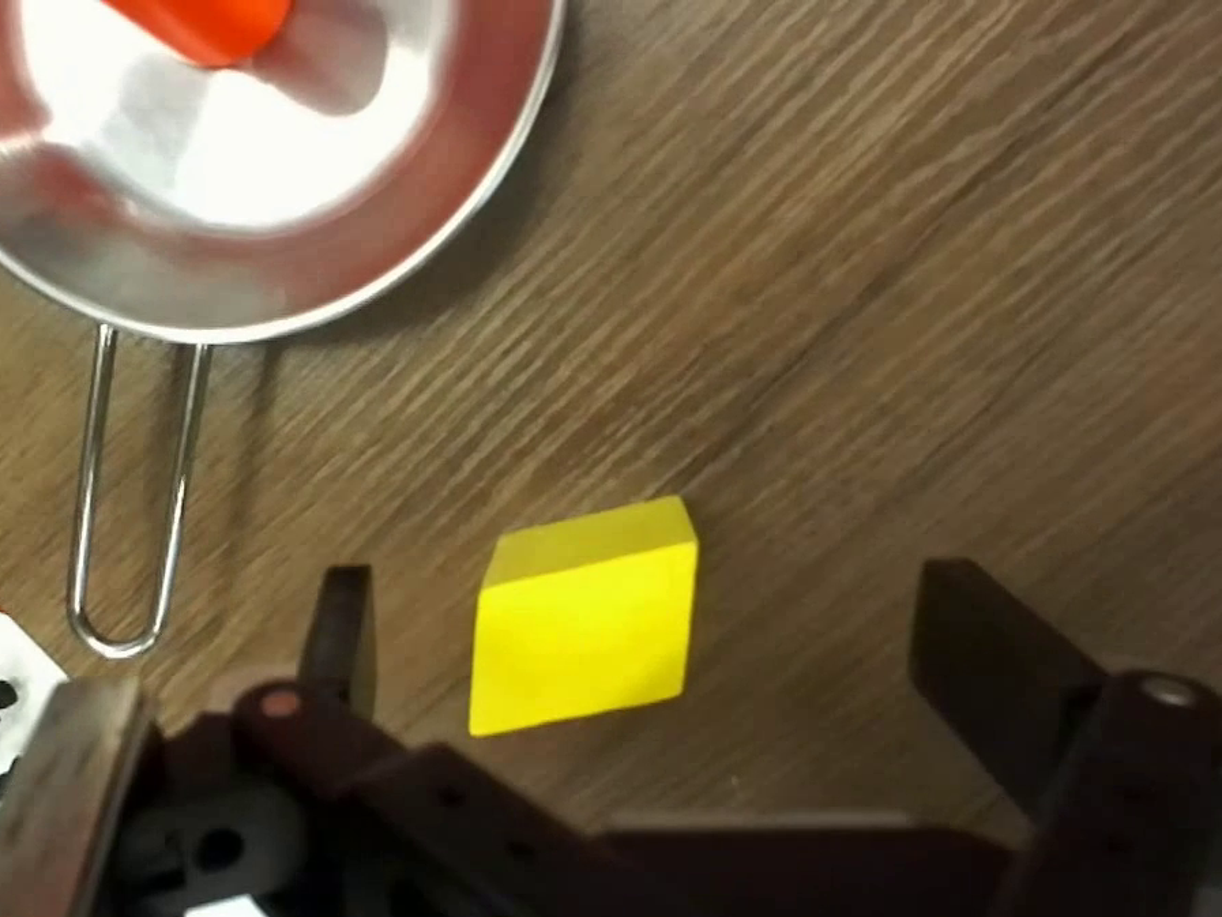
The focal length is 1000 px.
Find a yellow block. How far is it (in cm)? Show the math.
Position in the image: (587, 583)
Opposite edges: (475, 636), (692, 593)
Size in the image = √((692 − 475)² + (636 − 593)²) = 221 px
Real size ≈ 4.1 cm
Depth = focal length × real size / size in the image = 1000 × 4.1 / 221 = 18.6 cm
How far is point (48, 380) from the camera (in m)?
0.230
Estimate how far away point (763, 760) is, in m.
0.221
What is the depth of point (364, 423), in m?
0.221
